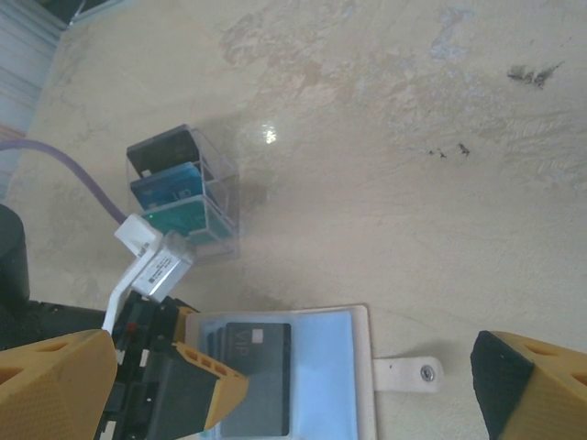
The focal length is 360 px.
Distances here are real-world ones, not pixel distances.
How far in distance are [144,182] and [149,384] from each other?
214 mm

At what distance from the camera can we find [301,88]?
38.7 centimetres

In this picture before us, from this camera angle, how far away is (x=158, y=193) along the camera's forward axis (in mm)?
370

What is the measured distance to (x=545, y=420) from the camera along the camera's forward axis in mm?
69

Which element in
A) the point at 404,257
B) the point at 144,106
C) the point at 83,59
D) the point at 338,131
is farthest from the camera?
the point at 83,59

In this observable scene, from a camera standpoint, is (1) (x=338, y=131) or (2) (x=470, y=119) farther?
(1) (x=338, y=131)

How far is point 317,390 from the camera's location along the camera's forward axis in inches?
11.35

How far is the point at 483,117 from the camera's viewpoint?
28.9cm

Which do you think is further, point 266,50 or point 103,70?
point 103,70

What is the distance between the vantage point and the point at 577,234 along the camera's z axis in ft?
0.783

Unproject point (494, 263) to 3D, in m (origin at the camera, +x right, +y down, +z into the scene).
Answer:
(0.145, 0.033, 0.257)

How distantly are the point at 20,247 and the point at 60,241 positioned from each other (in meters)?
0.376

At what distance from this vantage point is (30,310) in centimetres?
22.6

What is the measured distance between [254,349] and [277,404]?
46 millimetres

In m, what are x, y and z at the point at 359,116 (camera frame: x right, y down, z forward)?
(0.065, -0.096, 0.344)

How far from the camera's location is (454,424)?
241mm

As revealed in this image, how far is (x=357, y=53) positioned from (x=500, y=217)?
21.4 cm
